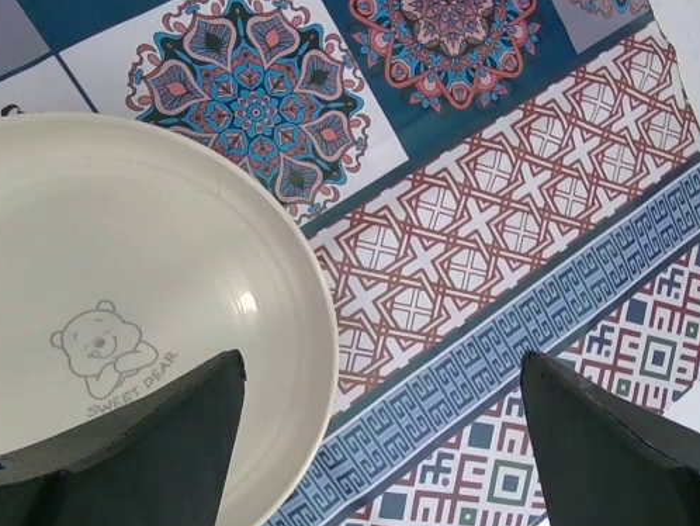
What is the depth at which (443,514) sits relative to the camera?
295 millimetres

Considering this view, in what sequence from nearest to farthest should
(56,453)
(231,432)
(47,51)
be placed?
(56,453)
(231,432)
(47,51)

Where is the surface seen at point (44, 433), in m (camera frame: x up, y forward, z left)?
(-0.074, 0.241, 0.132)

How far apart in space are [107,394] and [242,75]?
0.512ft

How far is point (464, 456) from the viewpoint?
29.7 cm

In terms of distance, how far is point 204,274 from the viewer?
0.256 metres

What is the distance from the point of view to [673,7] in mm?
324

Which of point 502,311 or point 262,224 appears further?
point 502,311

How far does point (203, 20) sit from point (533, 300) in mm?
217

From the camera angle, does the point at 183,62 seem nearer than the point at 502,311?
Yes

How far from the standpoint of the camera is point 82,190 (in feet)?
0.793

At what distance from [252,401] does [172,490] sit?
16.4 cm

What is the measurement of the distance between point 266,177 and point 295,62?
0.184 feet

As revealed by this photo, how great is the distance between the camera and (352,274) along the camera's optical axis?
0.908 feet

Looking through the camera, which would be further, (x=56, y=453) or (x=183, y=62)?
(x=183, y=62)

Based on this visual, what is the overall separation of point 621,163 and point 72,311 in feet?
0.978

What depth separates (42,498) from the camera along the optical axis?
65mm

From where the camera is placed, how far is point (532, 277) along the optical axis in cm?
30.4

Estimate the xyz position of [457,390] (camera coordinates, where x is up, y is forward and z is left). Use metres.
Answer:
(-0.069, 0.294, -0.059)

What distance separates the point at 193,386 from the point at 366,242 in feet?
0.556

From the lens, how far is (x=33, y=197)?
0.237 meters

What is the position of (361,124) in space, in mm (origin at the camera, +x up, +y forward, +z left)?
(68, 277, -6)

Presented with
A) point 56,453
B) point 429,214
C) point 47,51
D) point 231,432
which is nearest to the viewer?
point 56,453
